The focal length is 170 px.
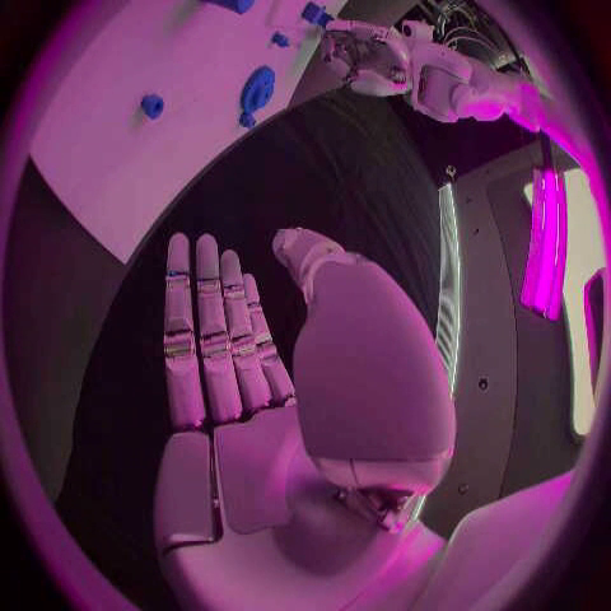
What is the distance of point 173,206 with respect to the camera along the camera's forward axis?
178 millimetres
